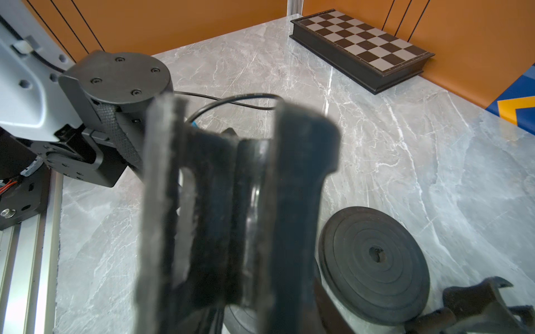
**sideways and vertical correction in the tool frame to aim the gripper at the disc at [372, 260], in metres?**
It's 0.115 m to the right and 0.085 m down in the gripper's frame.

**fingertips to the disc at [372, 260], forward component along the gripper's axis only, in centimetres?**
About 7.2 cm, forward only.

